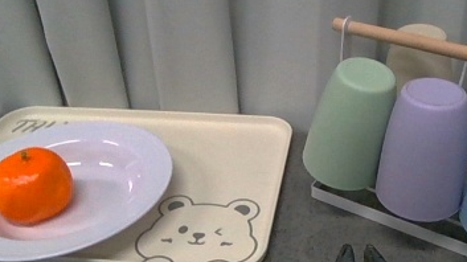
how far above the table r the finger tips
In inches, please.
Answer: 11.1
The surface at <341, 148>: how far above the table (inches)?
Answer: 3.9
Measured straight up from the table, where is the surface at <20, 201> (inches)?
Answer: 1.7
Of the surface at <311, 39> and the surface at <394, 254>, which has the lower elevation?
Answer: surface at <394, 254>
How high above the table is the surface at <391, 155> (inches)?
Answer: 4.3
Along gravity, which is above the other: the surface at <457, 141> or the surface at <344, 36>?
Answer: surface at <344, 36>
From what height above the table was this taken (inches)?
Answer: 13.9
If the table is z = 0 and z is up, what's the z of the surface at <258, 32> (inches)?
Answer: 5.1
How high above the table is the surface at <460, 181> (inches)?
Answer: 3.6
